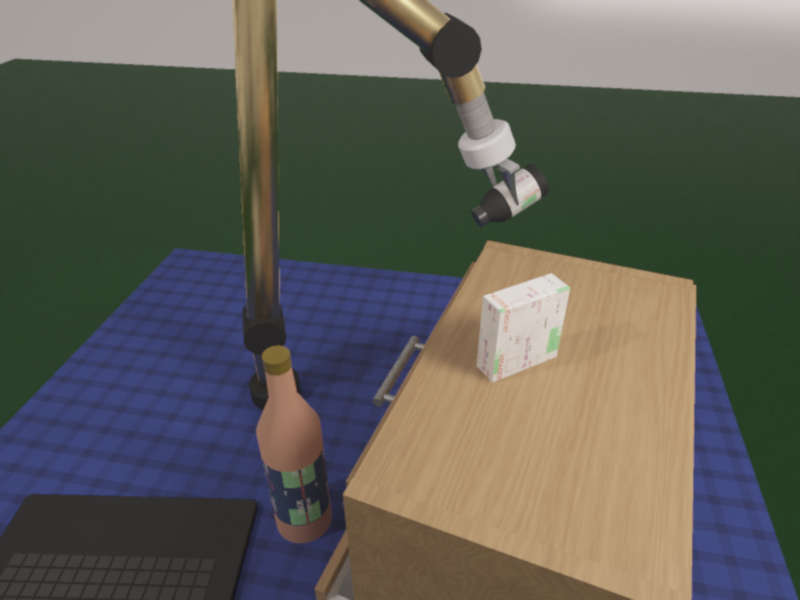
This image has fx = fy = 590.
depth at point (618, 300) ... 0.66 m
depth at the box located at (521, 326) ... 0.53 m
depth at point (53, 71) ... 5.08 m
